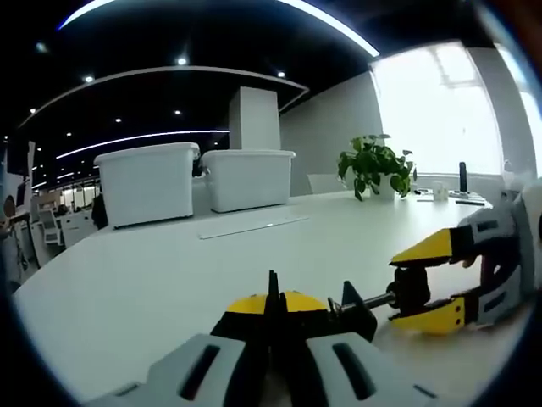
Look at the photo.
How much more depth does the white bench at pixel x=144, y=280 have than the small black metal clamp fixture at pixel x=354, y=312? Give it in mm.

86

In the actual world, the small black metal clamp fixture at pixel x=354, y=312 is how far from the white bench at pixel x=144, y=280? Give it in mm.

236

What is the distance between the camera and the spot at pixel x=134, y=160? Give it in mm.

459

